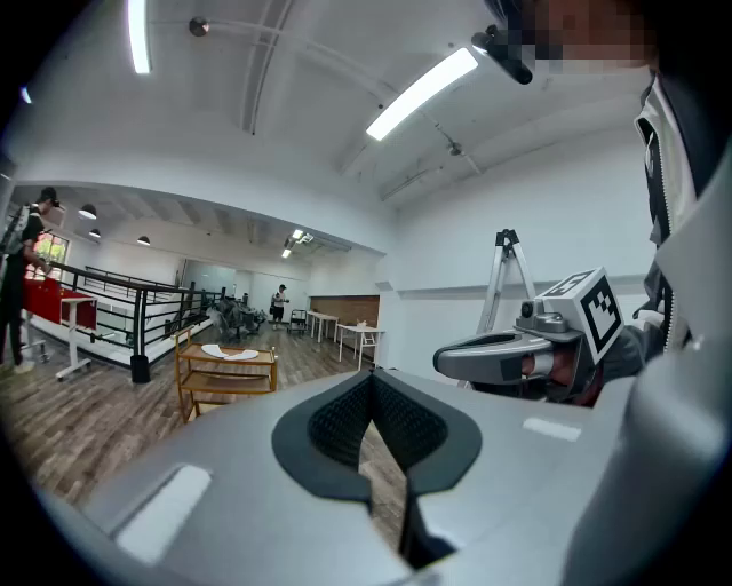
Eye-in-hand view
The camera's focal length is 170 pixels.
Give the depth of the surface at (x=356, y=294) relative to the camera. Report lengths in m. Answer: Approx. 4.23 meters
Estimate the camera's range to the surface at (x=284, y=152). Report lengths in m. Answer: Approx. 2.06 meters
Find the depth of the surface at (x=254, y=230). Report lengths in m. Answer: Approx. 5.24 meters
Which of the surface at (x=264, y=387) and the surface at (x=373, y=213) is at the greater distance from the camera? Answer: The surface at (x=373, y=213)
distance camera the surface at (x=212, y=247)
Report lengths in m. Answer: Approx. 5.11 meters
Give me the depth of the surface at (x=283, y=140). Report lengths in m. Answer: Approx. 2.00 meters
